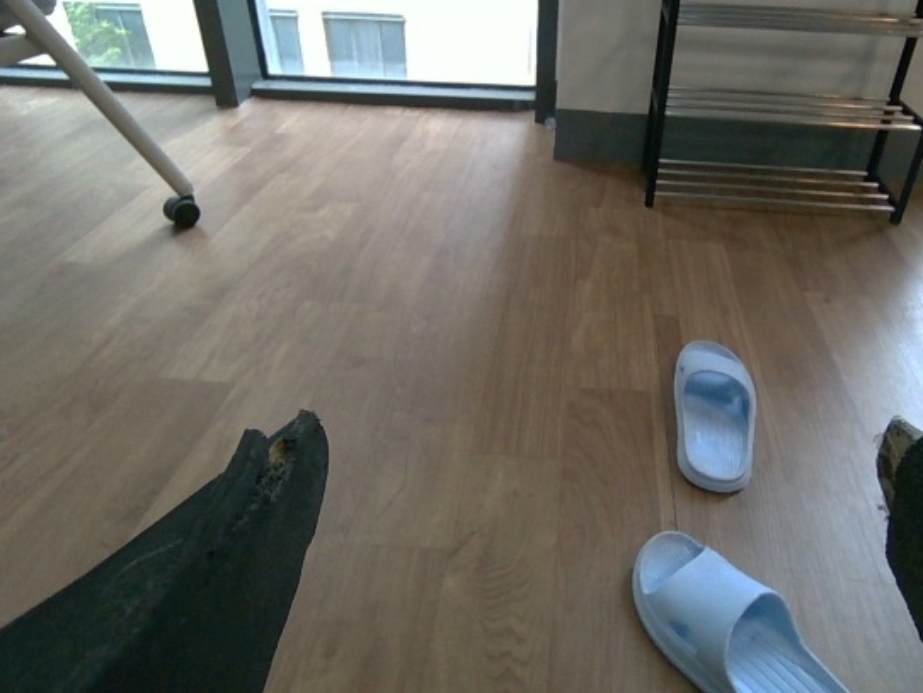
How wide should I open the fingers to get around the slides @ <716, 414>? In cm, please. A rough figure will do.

9 centimetres.

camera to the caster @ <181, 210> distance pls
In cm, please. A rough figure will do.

123 centimetres.

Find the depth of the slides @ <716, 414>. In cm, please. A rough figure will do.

81 centimetres.

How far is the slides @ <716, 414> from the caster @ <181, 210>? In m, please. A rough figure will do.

1.00 metres.

